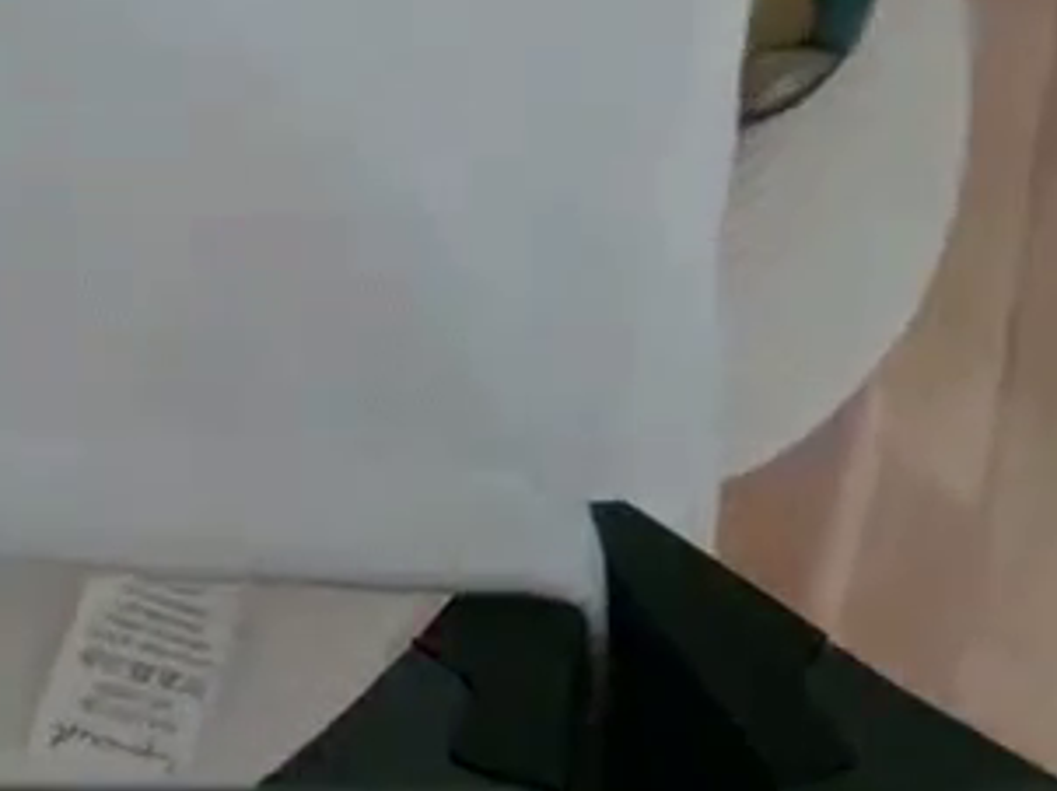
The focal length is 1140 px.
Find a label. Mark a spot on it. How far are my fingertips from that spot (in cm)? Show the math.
Where the fingertips would meet: pixel (583, 548), depth ~ 11.0 cm
Label: pixel (138, 673), depth ~ 19.8 cm
Ahead = object depth - fingertip depth = 19.8 - 11.0 = 8.8 cm
Right of the fingertips ~ -6.9 cm
Down from the fingertips ~ 3.7 cm
Distance = sqrt(ahead**2 + right**2 + down**2) = sqrt(8.8**2 + (-6.9)**2 + 3.7**2) = 11.8 cm
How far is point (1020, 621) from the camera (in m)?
0.34
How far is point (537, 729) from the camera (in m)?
0.06
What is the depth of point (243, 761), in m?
0.20
